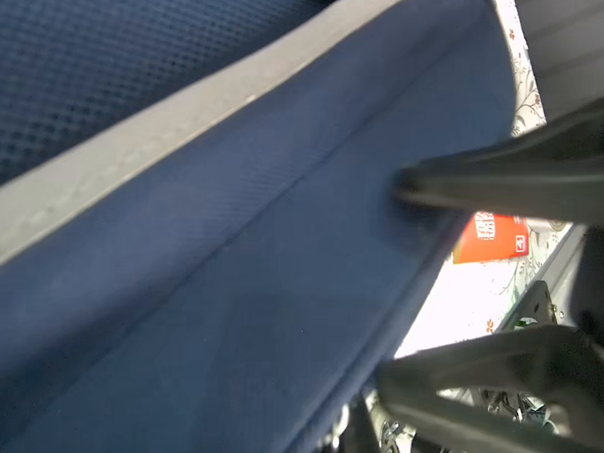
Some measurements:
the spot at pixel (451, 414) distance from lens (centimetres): 8.6
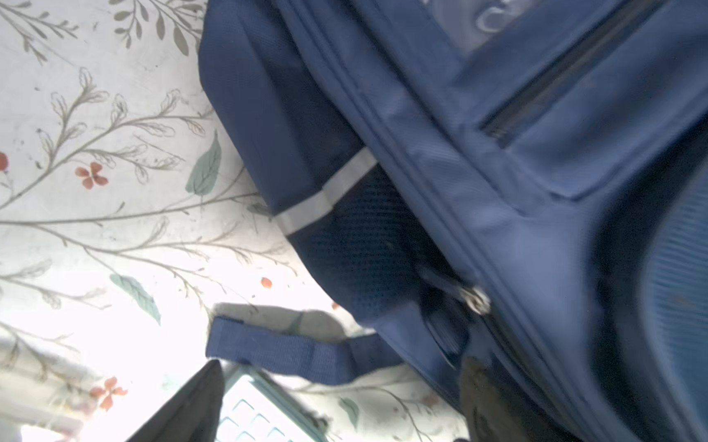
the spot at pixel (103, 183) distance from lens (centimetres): 13.1
